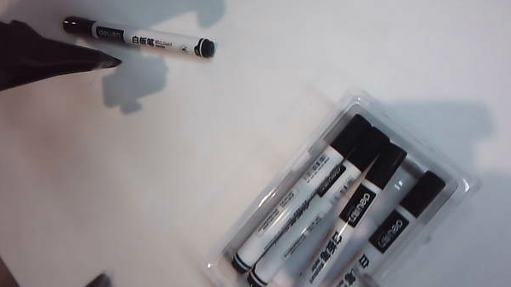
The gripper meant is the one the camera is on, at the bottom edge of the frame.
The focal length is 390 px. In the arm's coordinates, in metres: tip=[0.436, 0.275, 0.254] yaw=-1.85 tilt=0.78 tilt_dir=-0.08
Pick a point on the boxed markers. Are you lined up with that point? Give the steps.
Boxed markers: at (320, 209)
Spot straight below the gripper: (312, 229)
Offset right in the image ≈ 0.006 m
Offset up in the image ≈ 0.014 m
Image right, in the arm's axes = (cos(yaw), sin(yaw)) = (cos(-1.85), sin(-1.85)) = (-0.276, -0.961)
Image up, in the arm's axes = (-sin(yaw), cos(yaw)) = (0.961, -0.276)
Move = offset right · image right + offset up · image up = 0.006 · (-0.276, -0.961) + 0.014 · (0.961, -0.276) = (0.012, -0.010) m
Target = tip + move = (0.436, 0.275) + (0.012, -0.010) = (0.448, 0.265) m
Distance to move = √(0.012² + (-0.010)²) = 0.016 m
Lined up (within 0.02 m)? 0.016 < 0.02, so yes
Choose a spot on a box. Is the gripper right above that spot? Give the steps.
Box: at (403, 173)
Spot straight below the gripper: (312, 229)
Offset right in the image ≈ 0.064 m
Offset up in the image ≈ 0.040 m
Image right, in the arm's axes = (cos(yaw), sin(yaw)) = (cos(-1.85), sin(-1.85)) = (-0.276, -0.961)
Image up, in the arm's axes = (-sin(yaw), cos(yaw)) = (0.961, -0.276)
Move = offset right · image right + offset up · image up = 0.064 · (-0.276, -0.961) + 0.040 · (0.961, -0.276) = (0.021, -0.073) m
Target = tip + move = (0.436, 0.275) + (0.021, -0.073) = (0.457, 0.202) m
Distance to move = √(0.021² + (-0.073)²) = 0.076 m
Lined up (within 0.02 m)? 0.076 ≥ 0.02, so no
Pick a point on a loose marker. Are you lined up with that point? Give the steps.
Loose marker: at (138, 39)
Spot straight below the gripper: (312, 229)
Offset right in the image ≈ -0.148 m
Offset up in the image ≈ 0.154 m
Image right, in the arm's axes = (cos(yaw), sin(yaw)) = (cos(-1.85), sin(-1.85)) = (-0.276, -0.961)
Image up, in the arm's axes = (-sin(yaw), cos(yaw)) = (0.961, -0.276)
Move = offset right · image right + offset up · image up = -0.148 · (-0.276, -0.961) + 0.154 · (0.961, -0.276) = (0.189, 0.100) m
Target = tip + move = (0.436, 0.275) + (0.189, 0.100) = (0.625, 0.375) m
Distance to move = √(0.189² + 0.100²) = 0.214 m
Lined up (within 0.02 m)? 0.214 ≥ 0.02, so no
